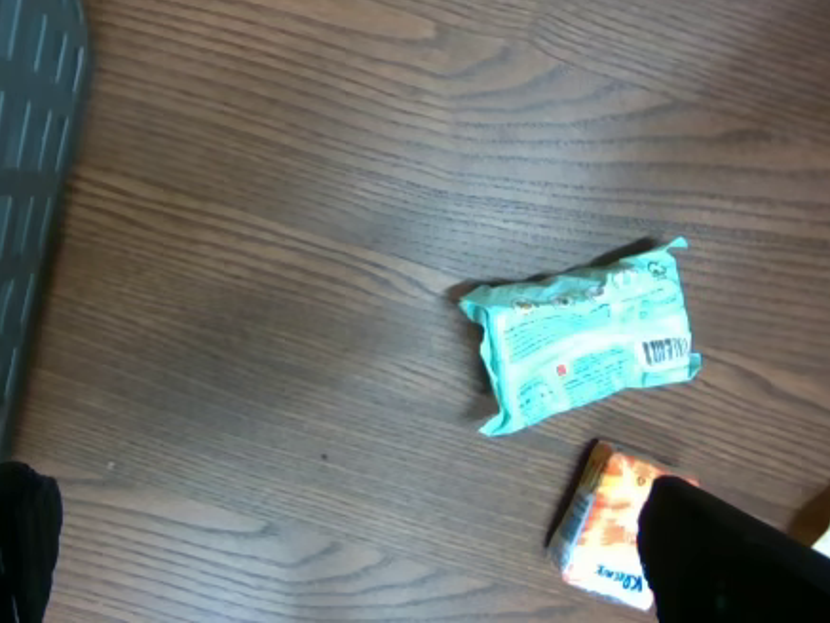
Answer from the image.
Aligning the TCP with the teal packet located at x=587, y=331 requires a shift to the right.
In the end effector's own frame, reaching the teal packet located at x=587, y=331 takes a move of 12.1 cm to the right, 8.7 cm down and 19.8 cm forward.
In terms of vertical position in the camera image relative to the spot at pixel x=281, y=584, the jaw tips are further up.
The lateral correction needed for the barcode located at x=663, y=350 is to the right.
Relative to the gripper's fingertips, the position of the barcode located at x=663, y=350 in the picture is higher.
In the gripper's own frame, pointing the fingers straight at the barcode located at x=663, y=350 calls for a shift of 16.3 cm to the right and 9.9 cm down.
